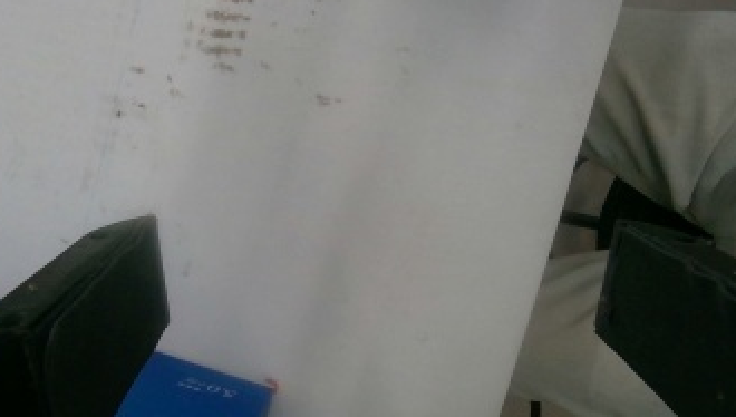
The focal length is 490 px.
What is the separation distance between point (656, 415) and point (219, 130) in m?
0.44

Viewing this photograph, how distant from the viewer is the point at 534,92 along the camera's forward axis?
1.021 ft

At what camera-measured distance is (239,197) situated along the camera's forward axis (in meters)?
0.31

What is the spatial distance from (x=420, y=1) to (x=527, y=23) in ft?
0.22

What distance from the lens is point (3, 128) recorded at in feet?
1.03

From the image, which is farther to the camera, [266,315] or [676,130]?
[676,130]

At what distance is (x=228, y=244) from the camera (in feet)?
1.02

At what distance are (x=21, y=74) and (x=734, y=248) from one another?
592 mm

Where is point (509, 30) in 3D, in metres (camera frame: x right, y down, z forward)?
(0.088, -0.111, 0.311)

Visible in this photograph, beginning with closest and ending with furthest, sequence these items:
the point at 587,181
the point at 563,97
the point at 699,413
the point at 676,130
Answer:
the point at 699,413
the point at 563,97
the point at 676,130
the point at 587,181

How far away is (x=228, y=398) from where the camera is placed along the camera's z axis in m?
0.28

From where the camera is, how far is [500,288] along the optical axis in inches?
12.27

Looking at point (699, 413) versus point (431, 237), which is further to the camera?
point (431, 237)

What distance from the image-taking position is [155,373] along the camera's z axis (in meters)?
0.28

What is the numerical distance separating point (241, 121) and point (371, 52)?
0.309 feet

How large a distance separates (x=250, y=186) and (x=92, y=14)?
158 mm

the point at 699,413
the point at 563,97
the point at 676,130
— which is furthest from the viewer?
the point at 676,130

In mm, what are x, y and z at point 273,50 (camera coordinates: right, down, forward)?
(-62, -102, 312)

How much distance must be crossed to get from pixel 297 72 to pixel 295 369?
19.3 cm

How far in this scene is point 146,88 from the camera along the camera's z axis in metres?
0.31

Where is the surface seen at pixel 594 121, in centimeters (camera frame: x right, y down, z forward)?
(20.8, -8.0, 46.5)

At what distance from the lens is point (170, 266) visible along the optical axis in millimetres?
312

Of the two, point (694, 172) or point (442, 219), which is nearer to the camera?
point (442, 219)
